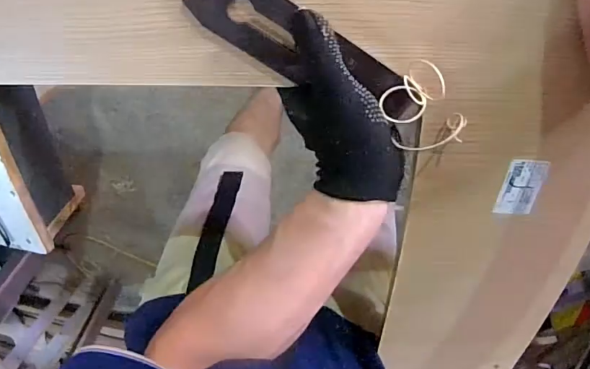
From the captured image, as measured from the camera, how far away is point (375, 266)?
2.033 feet

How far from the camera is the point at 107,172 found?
1.45m

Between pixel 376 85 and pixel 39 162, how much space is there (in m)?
0.42

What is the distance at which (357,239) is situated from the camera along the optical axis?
12.87 inches

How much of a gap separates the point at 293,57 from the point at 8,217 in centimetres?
42.8

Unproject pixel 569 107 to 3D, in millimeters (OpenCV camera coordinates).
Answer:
(229, -53, 316)

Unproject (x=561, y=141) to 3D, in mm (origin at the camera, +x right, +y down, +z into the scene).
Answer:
(230, -28, 334)

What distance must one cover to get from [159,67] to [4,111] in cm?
24.2

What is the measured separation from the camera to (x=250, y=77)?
0.32m

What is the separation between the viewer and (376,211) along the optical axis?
0.32 meters

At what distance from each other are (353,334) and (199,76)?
391mm

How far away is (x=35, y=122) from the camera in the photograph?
18.55 inches

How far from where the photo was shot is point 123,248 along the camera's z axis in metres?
1.63

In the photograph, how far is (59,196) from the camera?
1.746ft

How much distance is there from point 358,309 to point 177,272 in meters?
0.24

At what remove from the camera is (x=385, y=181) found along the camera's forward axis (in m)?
0.32

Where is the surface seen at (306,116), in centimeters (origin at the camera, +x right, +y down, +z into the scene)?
(0.8, -4.8, 31.5)
